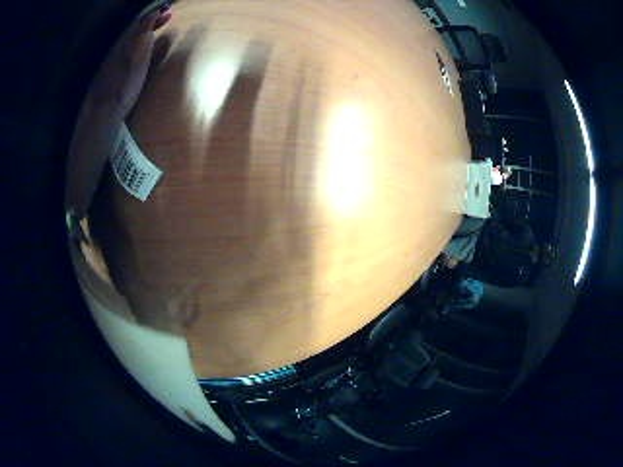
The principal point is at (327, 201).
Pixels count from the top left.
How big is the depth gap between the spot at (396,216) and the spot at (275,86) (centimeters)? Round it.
11 centimetres

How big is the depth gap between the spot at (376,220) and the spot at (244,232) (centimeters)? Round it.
8 centimetres

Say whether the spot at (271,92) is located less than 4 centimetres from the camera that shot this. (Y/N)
N

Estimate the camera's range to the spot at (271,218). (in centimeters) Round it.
10 centimetres

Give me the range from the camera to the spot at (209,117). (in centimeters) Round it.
6 centimetres

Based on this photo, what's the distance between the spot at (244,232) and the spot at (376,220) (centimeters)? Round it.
14 centimetres

